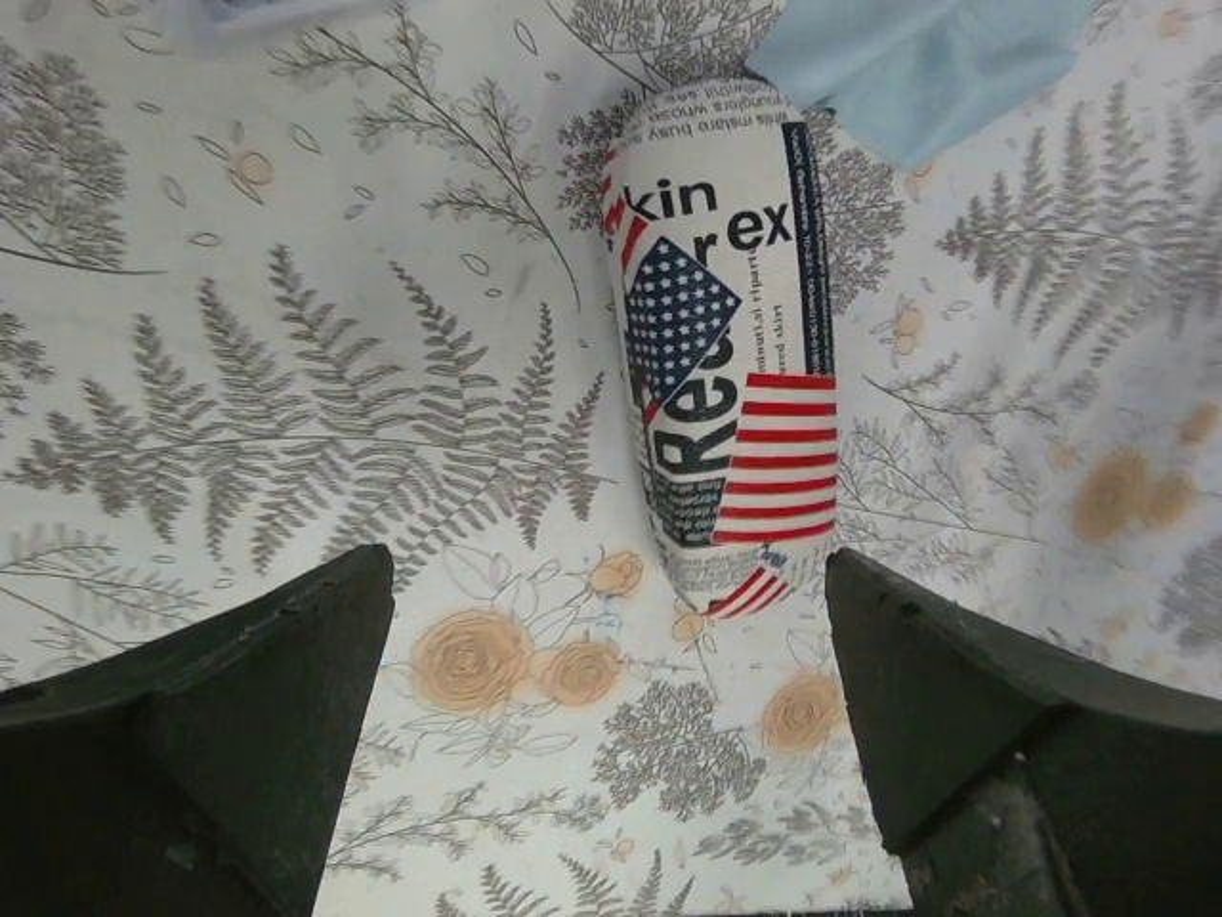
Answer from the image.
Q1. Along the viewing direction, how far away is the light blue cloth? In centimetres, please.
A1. 23.2

